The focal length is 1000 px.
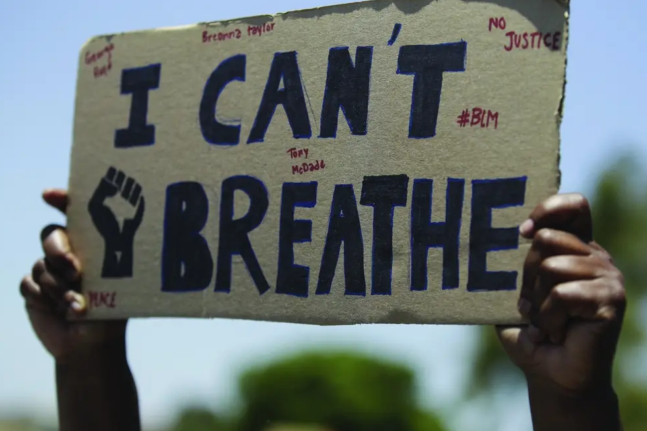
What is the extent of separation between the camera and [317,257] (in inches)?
118

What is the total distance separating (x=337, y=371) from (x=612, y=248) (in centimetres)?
1157

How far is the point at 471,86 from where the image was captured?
2886mm

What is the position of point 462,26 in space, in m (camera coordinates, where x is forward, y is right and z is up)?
(2.92, 0.41, 0.55)

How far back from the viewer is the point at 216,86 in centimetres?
328

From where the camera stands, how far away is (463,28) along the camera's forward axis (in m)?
2.92

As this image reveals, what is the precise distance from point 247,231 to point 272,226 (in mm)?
92

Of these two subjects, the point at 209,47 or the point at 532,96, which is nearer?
the point at 532,96

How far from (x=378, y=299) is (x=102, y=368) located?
1.05 metres

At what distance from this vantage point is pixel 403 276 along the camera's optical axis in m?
2.88

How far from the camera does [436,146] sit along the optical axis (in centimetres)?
291

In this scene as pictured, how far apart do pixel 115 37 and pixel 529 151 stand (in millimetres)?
1563

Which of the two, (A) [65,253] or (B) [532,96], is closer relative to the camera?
(B) [532,96]

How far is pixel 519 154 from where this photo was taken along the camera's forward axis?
9.15ft

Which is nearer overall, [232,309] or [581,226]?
[581,226]

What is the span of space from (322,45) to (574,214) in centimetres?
100

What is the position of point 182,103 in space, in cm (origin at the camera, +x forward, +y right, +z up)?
(333, -47, 37)

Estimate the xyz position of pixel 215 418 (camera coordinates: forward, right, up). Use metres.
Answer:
(47.92, -5.19, -9.74)

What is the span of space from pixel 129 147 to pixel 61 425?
969 millimetres

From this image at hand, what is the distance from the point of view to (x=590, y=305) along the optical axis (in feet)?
8.00

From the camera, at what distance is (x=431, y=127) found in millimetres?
2921
